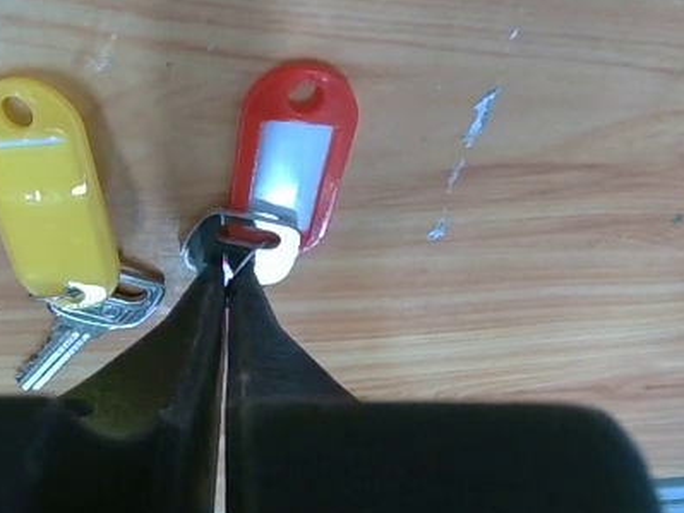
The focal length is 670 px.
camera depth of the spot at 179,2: 0.106 meters
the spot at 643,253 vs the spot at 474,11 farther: the spot at 643,253
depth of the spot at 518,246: 0.174 meters
